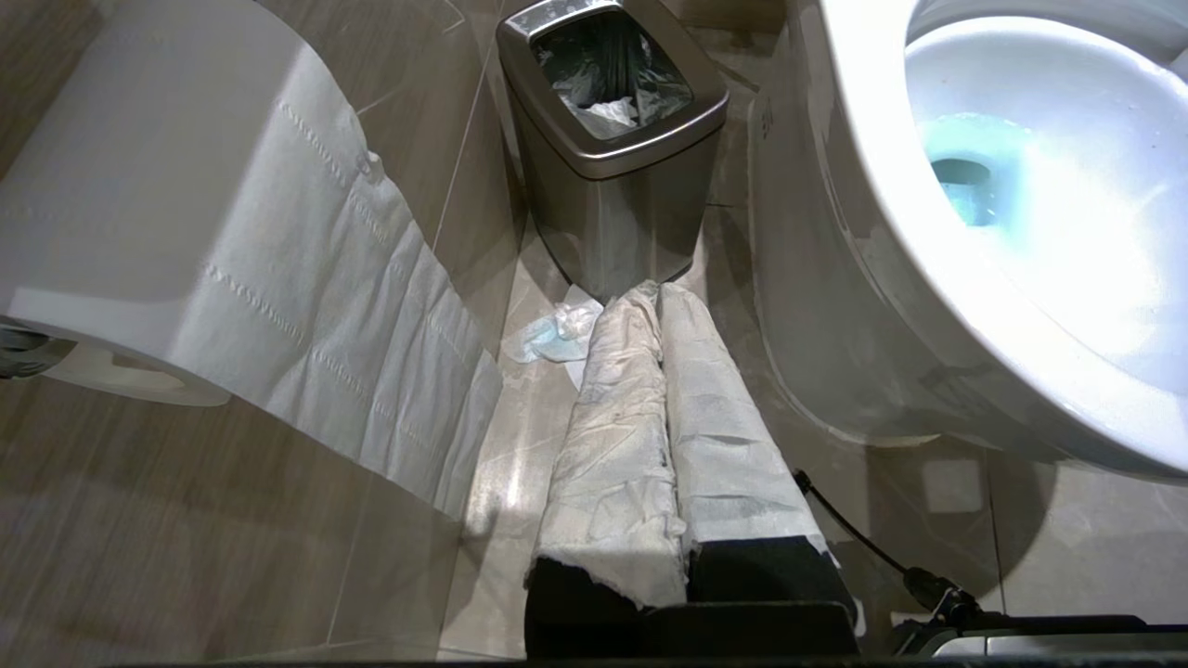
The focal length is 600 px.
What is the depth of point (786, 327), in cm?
72.1
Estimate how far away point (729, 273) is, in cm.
85.7
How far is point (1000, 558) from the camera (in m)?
0.674
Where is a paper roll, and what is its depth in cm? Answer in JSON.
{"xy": [216, 253], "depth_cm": 15.3}
